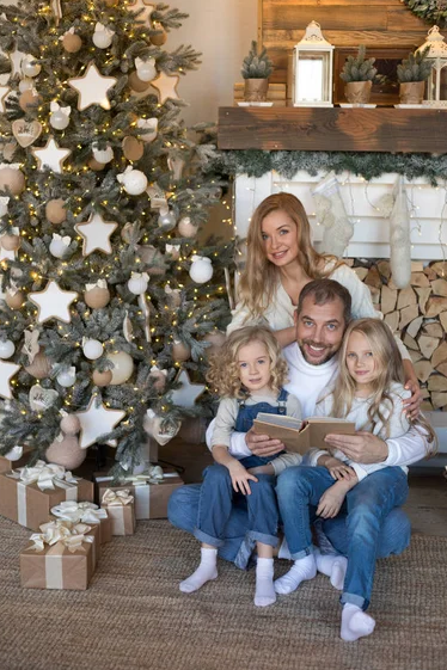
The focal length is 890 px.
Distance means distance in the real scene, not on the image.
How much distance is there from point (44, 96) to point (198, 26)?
4.80ft

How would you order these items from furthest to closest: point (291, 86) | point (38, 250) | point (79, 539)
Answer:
point (291, 86) → point (38, 250) → point (79, 539)

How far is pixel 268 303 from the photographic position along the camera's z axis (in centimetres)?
309

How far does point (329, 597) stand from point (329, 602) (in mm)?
32

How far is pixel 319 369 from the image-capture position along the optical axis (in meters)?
2.81

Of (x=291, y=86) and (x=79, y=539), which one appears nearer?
(x=79, y=539)

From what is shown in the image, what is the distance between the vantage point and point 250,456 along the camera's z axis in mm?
2769

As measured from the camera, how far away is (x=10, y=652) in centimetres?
222

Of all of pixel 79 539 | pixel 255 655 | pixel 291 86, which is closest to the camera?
pixel 255 655

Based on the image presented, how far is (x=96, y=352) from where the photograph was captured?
9.93ft

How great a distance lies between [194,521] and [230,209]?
6.45ft

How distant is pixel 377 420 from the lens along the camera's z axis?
2675 mm

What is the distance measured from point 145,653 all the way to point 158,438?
1015 mm

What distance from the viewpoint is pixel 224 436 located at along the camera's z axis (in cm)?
277

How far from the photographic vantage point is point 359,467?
8.60 feet

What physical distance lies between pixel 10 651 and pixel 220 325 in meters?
1.52

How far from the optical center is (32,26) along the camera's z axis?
3.18 metres

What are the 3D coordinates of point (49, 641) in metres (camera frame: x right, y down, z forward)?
(-0.44, 0.78, 2.27)

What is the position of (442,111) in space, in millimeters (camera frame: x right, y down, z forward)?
(844, -860, 3411)

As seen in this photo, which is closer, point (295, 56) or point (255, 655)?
point (255, 655)

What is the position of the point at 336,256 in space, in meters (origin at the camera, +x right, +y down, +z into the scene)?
(0.44, -0.31, 3.44)

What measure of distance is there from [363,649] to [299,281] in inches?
51.2

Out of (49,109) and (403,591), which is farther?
(49,109)
